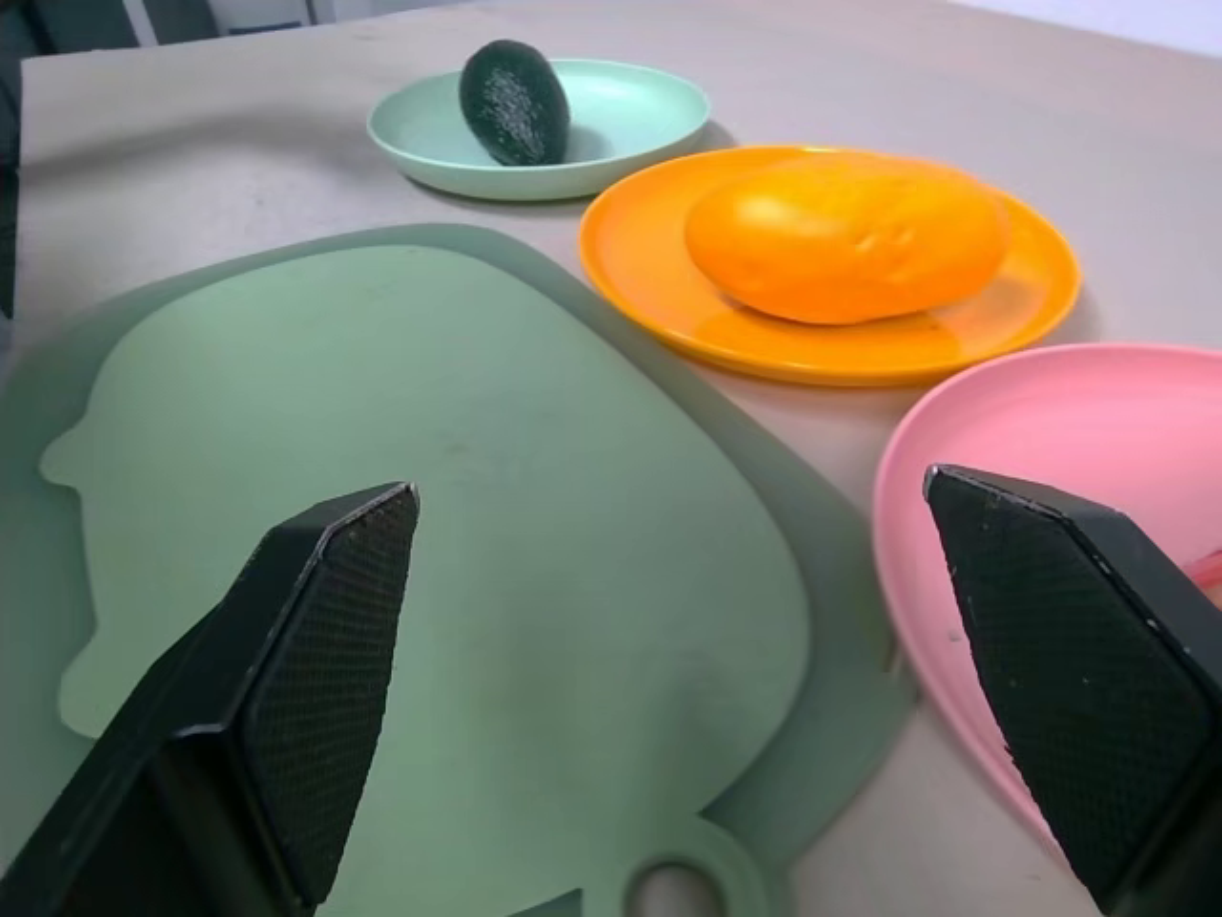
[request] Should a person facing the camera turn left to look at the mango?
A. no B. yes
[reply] B
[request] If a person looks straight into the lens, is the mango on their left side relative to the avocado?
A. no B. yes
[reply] B
